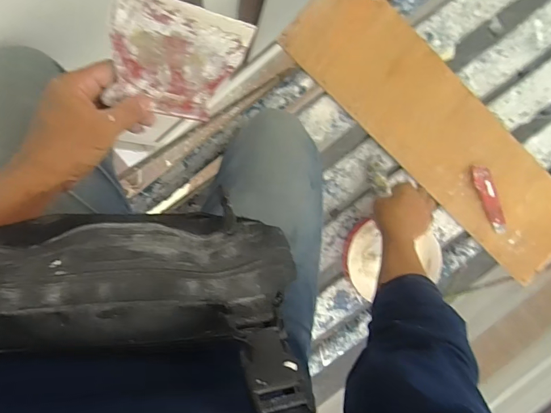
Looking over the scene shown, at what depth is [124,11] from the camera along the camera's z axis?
32.1cm

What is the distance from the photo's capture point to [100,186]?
457mm

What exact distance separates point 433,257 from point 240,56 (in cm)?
59.7

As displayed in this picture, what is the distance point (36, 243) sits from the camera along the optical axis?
269 millimetres

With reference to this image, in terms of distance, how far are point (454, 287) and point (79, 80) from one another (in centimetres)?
183.4

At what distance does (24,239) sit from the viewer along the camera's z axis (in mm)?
268

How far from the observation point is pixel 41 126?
32.2 centimetres

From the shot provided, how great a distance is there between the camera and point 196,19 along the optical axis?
34.8cm

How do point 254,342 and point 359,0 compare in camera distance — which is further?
point 359,0

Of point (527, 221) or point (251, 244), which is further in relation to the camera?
point (527, 221)

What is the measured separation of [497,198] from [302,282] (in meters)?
0.48

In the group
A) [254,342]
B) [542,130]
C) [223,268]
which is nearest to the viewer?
[254,342]

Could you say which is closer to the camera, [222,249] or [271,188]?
[222,249]

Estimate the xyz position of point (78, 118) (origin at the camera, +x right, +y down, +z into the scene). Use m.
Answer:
(-0.162, -0.072, 0.324)

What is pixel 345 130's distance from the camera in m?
0.78

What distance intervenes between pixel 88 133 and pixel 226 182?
291 millimetres

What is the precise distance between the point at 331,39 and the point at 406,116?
0.652 ft

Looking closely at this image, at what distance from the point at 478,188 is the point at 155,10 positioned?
689 millimetres

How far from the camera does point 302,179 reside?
1.955ft

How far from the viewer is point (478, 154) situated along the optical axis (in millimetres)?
806

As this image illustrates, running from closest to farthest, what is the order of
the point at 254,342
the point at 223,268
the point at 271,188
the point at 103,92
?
the point at 254,342 < the point at 223,268 < the point at 103,92 < the point at 271,188

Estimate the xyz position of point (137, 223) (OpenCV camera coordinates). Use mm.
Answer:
(-97, 12, 278)

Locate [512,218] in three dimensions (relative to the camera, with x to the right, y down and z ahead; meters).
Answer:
(0.467, 0.024, 0.844)
